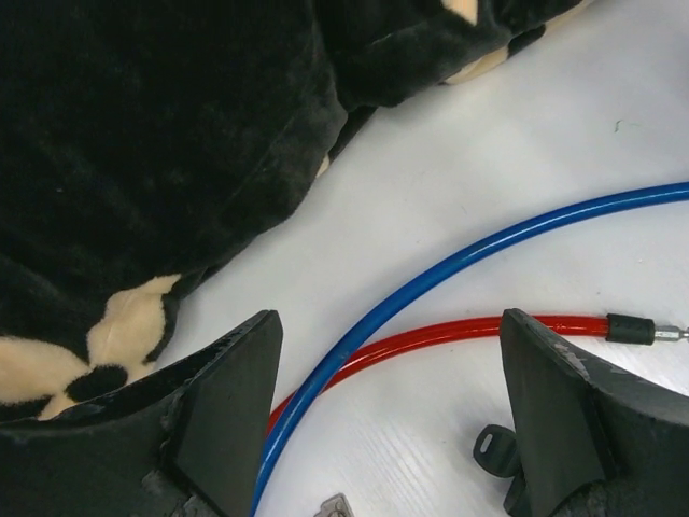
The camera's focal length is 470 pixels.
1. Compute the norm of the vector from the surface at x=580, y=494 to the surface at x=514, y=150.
27.3cm
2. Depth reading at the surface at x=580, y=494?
8.1cm
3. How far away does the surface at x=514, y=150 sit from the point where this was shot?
31.4cm
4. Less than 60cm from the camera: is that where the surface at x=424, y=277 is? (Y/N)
Y
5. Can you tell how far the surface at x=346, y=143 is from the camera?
33.9cm
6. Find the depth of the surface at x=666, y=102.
29.6cm
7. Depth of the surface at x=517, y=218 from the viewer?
30.2cm
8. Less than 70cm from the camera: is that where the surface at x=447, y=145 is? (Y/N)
Y
